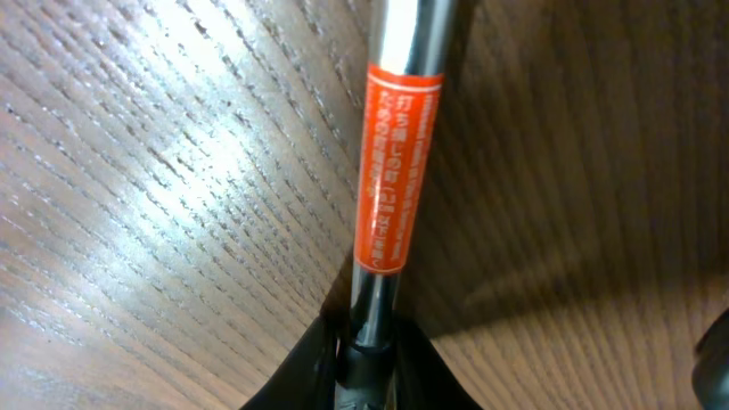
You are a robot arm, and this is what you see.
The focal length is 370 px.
### Compute the norm of the vector from point (623, 112) to point (140, 354). [centimetres] Tell me briefly.
13.5 cm or so.

### How far from point (334, 244) is point (694, 257)? [centimetres] Tell me briefly.
Estimated: 7.5 cm.

### Tell me the distance from the viewpoint to point (370, 158). [centimetres] Tell me briefly.
I'd say 5.9 cm.

### How far from the camera would you say point (628, 205) is? [centimetres] Tell me briefly.
Around 6.9 cm.

### Determine whether point (140, 354) or point (694, 257) is closer to the camera. Tell me briefly.
Point (694, 257) is closest.

### How far is point (334, 244) from where the picture was taken? [centimetres] Tell me briefly.
About 7.9 cm.

### Would you say point (106, 92) lies more than 9 cm from where the camera is?
no

### depth of point (623, 112)
[centimetres] Tell me briefly.
It's 5.9 cm away.

